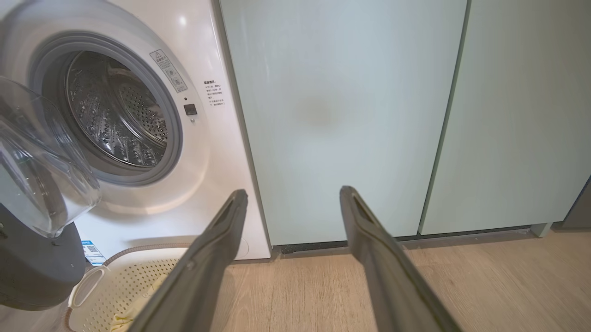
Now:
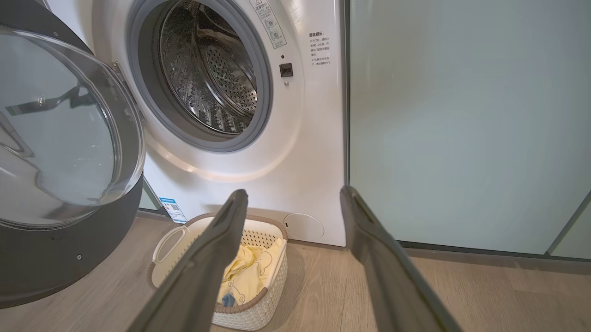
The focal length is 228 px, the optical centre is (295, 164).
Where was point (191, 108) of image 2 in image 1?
[105, 144]
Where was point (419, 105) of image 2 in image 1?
[299, 132]
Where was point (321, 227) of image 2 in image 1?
[246, 244]
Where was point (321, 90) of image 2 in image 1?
[221, 125]
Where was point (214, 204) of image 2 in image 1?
[136, 239]
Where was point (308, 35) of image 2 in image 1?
[203, 82]
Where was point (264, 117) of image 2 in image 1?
[176, 150]
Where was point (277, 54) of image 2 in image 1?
[180, 97]
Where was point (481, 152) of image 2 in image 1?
[351, 163]
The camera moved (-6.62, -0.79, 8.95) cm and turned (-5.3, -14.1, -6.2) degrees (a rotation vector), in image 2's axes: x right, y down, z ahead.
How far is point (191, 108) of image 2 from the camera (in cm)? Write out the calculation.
In image 1: (105, 144)
Lens distortion: small
Without the rotation = (105, 144) rotated by (5.3, 14.1, 6.2) degrees = (187, 112)
Shift in x = 187 - 191 = -4 px, too small to triangulate
Depth ≈ 60.4 cm
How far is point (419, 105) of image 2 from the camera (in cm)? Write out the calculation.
In image 1: (299, 132)
Lens distortion: small
Without the rotation = (299, 132) rotated by (5.3, 14.1, 6.2) degrees = (362, 112)
Shift in x = 362 - 419 = -57 px
Pixels from centre = 362 - 295 = 67 px
Depth = (focal length · move right - pixels from centre · move ahead) / shift = (228 · (-6.62) - 67 · 8.95) / (-57) = (-1509.36 - 599.65) / (-57) = -2109.01 / (-57) = 37.0 cm
